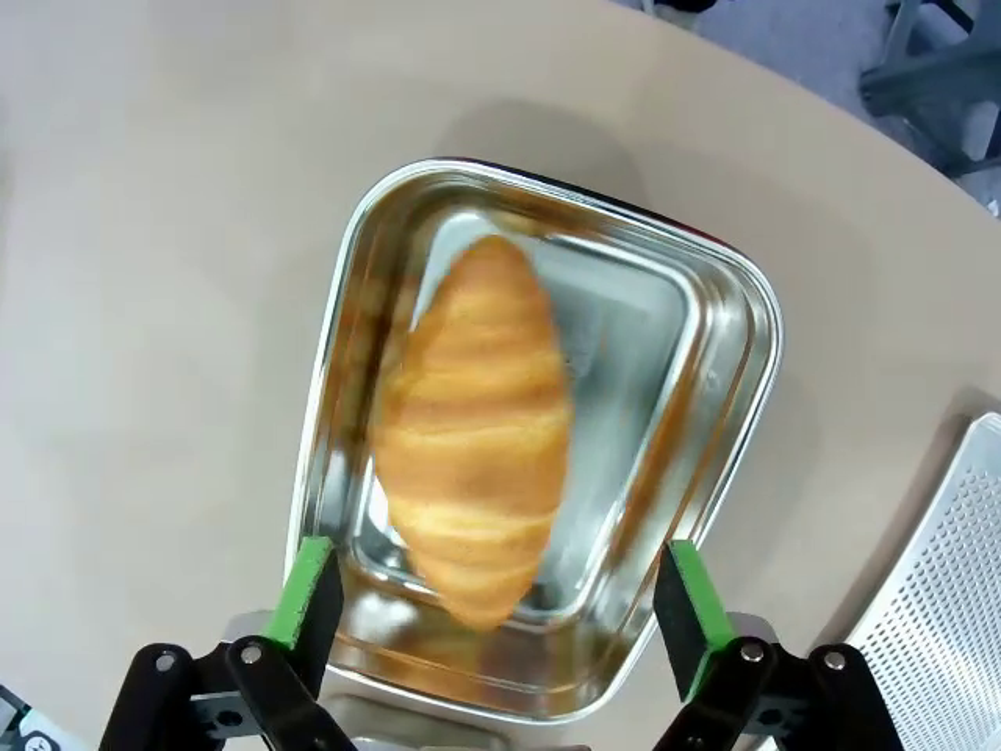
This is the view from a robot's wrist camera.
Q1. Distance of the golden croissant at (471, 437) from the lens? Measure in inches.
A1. approximately 6.7in

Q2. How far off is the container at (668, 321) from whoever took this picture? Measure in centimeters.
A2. approximately 19.7cm

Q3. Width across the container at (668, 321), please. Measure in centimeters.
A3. approximately 12.7cm

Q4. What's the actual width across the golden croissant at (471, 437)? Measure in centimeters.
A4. approximately 6.1cm

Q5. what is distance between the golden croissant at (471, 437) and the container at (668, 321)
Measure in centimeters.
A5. approximately 8.3cm

